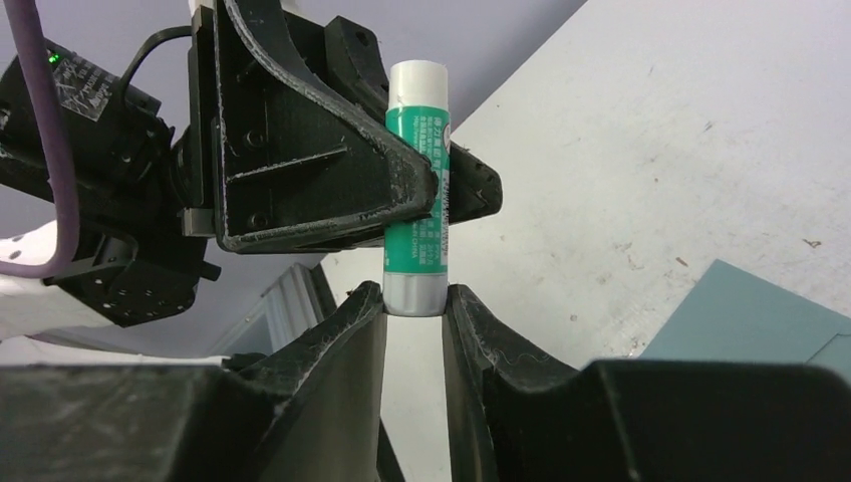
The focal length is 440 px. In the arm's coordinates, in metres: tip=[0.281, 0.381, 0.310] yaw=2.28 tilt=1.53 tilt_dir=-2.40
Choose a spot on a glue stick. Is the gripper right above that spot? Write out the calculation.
Glue stick: at (417, 109)
Going straight down, the gripper lands at: (634, 449)
Gap right in the image ≈ 0.033 m, after correcting for the viewing angle (in raw pixels, the point is left of the landing spot)
Gap up in the image ≈ 0.029 m
Image right, in the arm's axes = (cos(yaw), sin(yaw)) = (cos(2.28), sin(2.28)) = (-0.651, 0.759)
Image up, in the arm's axes = (-sin(yaw), cos(yaw)) = (-0.759, -0.651)
Move = gap right · image right + gap up · image up = 0.033 · (-0.651, 0.759) + 0.029 · (-0.759, -0.651) = (-0.043, 0.006) m
Goal = tip + move = (0.281, 0.381) + (-0.043, 0.006) = (0.238, 0.387) m
Length of the move = √((-0.043)² + 0.006²) = 0.043 m
Lined up (within 0.02 m)? 0.043 ≥ 0.02, so no
